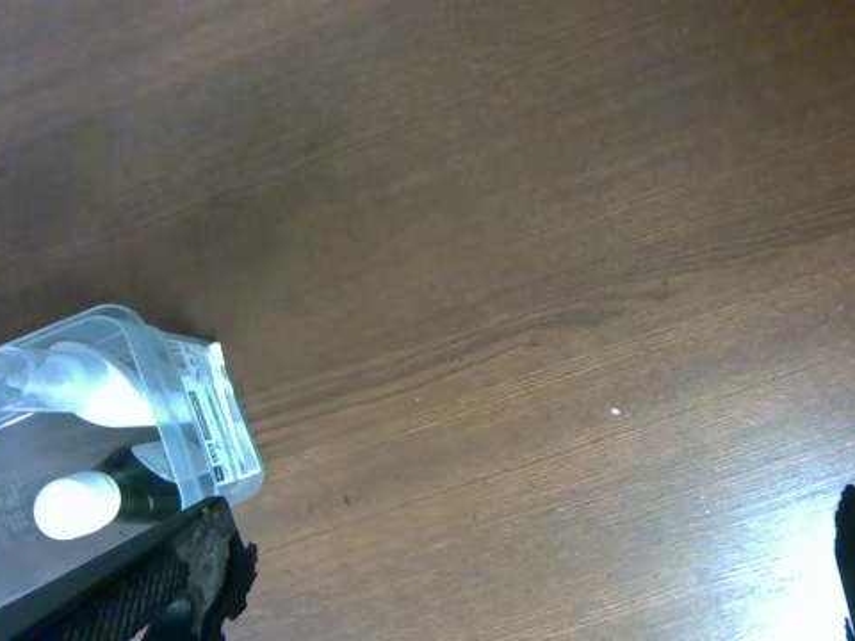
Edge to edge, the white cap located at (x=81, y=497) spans 0.04 meters.
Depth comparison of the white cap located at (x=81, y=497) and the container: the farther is the container.
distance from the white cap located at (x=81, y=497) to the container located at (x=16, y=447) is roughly 0.18 meters
